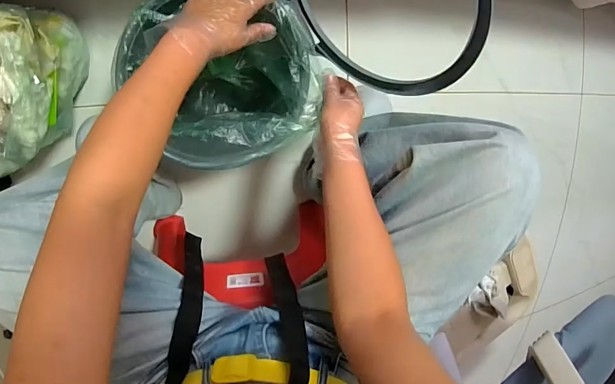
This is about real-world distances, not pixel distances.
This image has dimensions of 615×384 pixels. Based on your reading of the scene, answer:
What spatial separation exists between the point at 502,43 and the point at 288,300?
0.84m

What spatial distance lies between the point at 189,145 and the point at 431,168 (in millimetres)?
315

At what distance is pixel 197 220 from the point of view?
2.784ft

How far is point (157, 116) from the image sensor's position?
331 millimetres

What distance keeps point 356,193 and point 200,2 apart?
0.967 feet

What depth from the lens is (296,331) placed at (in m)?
0.47

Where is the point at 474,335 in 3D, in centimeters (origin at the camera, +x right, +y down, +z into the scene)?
(52.2, 44.9, 108.0)

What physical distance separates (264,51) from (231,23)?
0.411ft

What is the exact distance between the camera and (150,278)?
48.9 centimetres

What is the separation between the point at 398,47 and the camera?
787 millimetres

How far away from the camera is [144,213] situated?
69.1 centimetres

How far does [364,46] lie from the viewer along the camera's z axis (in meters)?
0.80

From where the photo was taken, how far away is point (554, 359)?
542 millimetres

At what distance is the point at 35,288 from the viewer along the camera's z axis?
0.22 meters

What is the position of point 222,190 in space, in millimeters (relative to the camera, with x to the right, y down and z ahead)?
(-182, -1, 827)

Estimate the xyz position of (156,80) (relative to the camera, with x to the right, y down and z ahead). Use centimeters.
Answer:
(-14.0, -10.3, 33.6)
